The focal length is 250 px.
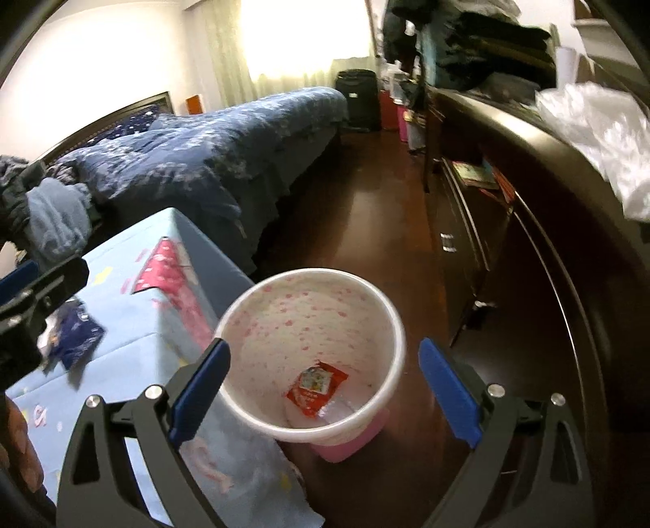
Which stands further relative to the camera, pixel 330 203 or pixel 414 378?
pixel 330 203

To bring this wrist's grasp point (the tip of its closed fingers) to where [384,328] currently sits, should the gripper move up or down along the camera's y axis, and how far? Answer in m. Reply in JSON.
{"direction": "down", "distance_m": 0.032}

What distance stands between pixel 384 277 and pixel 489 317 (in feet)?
1.805

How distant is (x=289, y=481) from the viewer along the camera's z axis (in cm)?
29.2

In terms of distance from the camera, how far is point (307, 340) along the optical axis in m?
0.431

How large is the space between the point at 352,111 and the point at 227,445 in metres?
2.764

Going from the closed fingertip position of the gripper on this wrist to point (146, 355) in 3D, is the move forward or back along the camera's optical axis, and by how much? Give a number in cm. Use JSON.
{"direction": "forward", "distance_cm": 4.0}

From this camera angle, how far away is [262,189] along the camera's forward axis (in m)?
0.840

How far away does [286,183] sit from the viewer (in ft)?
3.415

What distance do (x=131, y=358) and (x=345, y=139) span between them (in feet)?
8.399

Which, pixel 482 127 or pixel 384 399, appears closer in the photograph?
pixel 384 399

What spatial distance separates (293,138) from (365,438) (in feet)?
3.782

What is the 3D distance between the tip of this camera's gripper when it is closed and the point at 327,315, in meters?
0.259

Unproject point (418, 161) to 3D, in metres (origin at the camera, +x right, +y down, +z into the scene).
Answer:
(0.708, -0.835, 1.688)

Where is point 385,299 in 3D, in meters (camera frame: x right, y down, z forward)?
(0.069, 0.033, 0.281)

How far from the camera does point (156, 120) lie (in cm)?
168.1

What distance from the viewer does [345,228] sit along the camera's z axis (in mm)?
1139

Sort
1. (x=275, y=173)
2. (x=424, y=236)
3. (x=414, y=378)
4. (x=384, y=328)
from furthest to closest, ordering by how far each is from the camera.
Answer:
(x=424, y=236), (x=275, y=173), (x=414, y=378), (x=384, y=328)

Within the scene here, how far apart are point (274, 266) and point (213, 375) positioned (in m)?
0.927

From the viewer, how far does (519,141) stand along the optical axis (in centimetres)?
20.8

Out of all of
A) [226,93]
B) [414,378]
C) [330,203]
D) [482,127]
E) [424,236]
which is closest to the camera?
[482,127]

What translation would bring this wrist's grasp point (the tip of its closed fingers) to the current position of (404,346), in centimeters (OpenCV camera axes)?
(7.9, 4.1, 10.8)

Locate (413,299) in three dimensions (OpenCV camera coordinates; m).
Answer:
(0.293, 0.095, 0.796)

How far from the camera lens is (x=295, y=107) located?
0.933 meters

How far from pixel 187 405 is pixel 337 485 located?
1.900ft

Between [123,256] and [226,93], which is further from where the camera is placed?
[226,93]

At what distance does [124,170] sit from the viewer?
0.628m
